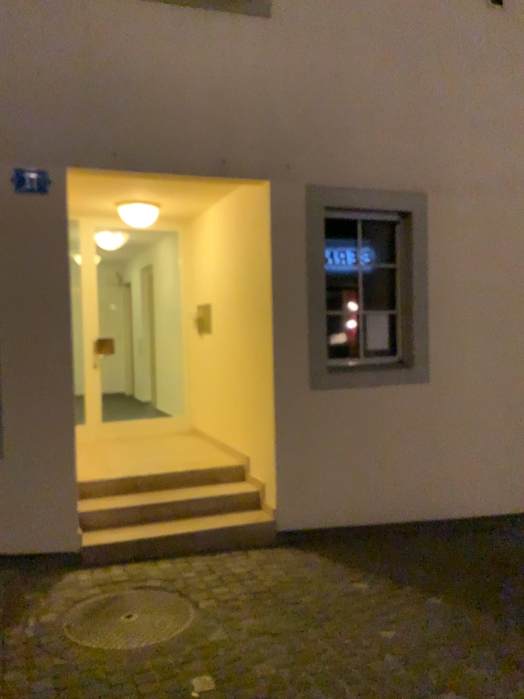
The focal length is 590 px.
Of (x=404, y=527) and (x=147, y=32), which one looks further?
(x=404, y=527)

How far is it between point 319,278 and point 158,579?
2.38m

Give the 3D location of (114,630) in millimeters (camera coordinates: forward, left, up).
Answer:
(2936, 728, -1438)

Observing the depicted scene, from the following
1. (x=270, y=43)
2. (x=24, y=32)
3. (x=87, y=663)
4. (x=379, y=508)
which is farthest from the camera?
(x=379, y=508)

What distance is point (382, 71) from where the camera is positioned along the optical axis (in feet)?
15.2

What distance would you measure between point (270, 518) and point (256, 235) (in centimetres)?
211

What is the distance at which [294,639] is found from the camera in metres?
2.88

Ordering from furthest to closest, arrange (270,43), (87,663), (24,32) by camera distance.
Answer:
(270,43), (24,32), (87,663)

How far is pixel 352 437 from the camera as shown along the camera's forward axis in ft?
15.1

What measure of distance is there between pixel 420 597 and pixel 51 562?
2.32 meters

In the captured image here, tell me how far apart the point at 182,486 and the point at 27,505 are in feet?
3.80

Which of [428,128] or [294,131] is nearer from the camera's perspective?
[294,131]

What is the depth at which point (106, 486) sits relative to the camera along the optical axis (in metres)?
4.39

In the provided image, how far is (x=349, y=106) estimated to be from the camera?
4.54 meters

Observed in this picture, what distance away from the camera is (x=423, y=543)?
14.4ft

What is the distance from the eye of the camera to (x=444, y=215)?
4883 mm

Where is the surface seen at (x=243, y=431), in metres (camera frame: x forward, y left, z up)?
(4.76, 0.15, -0.72)

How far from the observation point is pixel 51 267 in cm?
379

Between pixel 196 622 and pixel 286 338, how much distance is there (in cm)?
207

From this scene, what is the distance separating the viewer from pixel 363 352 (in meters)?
4.84

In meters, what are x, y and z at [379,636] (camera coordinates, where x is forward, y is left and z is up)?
(2.92, -0.59, -1.46)

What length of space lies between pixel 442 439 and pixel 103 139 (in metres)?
3.50

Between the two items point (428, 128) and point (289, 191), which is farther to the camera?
point (428, 128)
